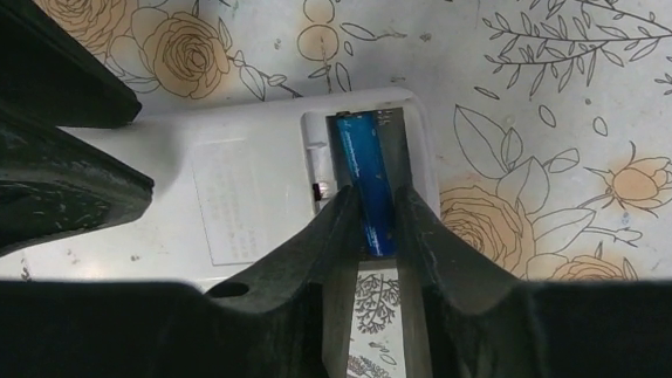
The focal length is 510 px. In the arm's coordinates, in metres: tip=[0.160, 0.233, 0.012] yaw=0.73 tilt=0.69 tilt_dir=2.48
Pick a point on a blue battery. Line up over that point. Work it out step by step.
Blue battery: at (357, 123)
Where the gripper would land: (375, 196)
Gap right in the picture ≈ -0.004 m
Gap up in the picture ≈ 0.022 m
Picture right, in the arm's axes = (cos(yaw), sin(yaw)) = (cos(0.73), sin(0.73)) = (0.745, 0.667)
Picture up, in the arm's axes = (-sin(yaw), cos(yaw)) = (-0.667, 0.745)
Move = gap right * picture right + gap up * picture up = -0.004 * (0.745, 0.667) + 0.022 * (-0.667, 0.745) = (-0.018, 0.014) m
New position = tip + move = (0.160, 0.233) + (-0.018, 0.014) = (0.142, 0.247) m
Distance to move = sqrt((-0.018)^2 + 0.014^2) = 0.023 m
Lined up to begin with (within 0.02 m)? 0.023 >= 0.02, so no
